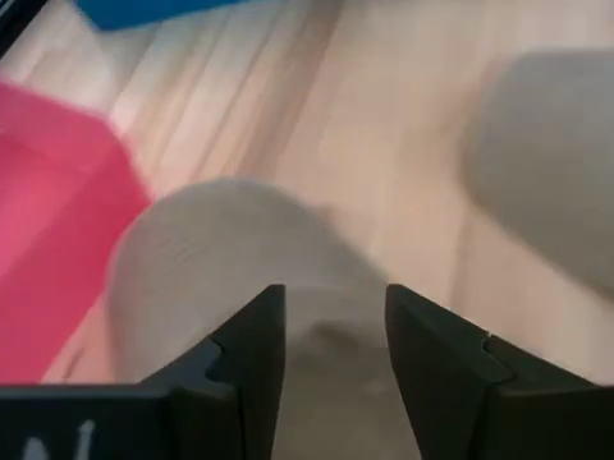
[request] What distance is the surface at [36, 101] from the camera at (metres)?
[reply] roughly 0.225m
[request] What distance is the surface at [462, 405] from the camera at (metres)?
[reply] roughly 0.066m
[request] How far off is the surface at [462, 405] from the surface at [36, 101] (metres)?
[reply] roughly 0.256m
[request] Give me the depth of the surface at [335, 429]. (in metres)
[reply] roughly 0.187m
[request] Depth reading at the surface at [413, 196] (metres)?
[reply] roughly 0.245m
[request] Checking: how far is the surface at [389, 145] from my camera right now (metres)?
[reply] roughly 0.263m
